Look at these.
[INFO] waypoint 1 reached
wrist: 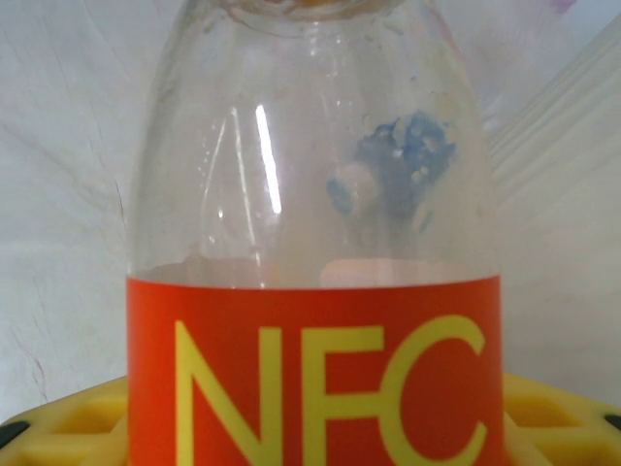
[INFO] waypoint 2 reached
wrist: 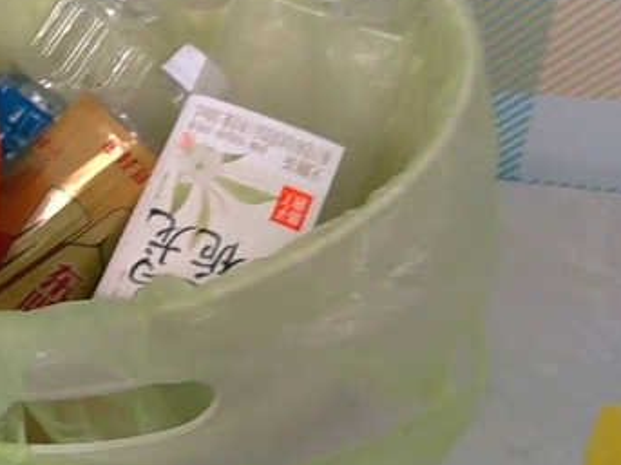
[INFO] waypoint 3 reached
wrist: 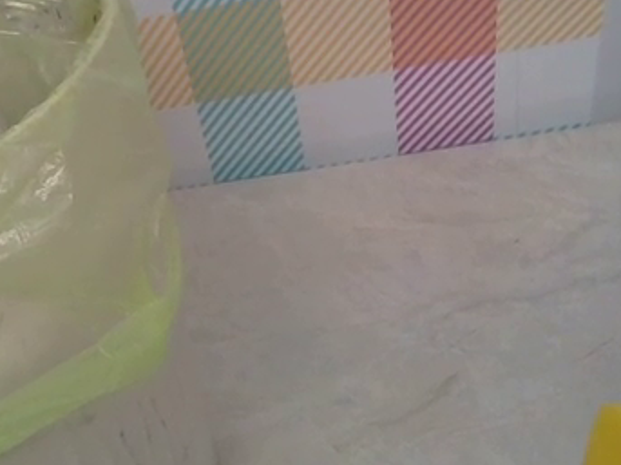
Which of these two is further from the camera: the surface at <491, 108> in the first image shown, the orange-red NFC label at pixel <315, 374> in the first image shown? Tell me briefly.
The surface at <491, 108> in the first image shown sits farther back.
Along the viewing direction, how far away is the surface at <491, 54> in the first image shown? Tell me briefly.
Its depth is about 411mm.
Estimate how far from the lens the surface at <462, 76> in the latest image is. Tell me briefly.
It's 636mm away.
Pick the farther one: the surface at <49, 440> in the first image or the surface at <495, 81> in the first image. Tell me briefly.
The surface at <495, 81> in the first image sits farther back.
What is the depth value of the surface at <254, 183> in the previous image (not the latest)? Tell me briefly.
Around 237mm.
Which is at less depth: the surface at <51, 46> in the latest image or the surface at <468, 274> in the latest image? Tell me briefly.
The surface at <51, 46> in the latest image, by the look of it.
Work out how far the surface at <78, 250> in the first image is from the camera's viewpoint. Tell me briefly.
I'd say 228mm.
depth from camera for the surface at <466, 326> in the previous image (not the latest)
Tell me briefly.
222mm or so.
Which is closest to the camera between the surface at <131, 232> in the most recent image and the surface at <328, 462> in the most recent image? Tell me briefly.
That would be the surface at <131, 232> in the most recent image.
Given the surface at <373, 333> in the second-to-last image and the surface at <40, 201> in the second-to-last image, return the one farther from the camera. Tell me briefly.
I'd go with the surface at <40, 201> in the second-to-last image.
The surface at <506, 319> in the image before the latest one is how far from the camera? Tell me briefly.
Around 531mm.
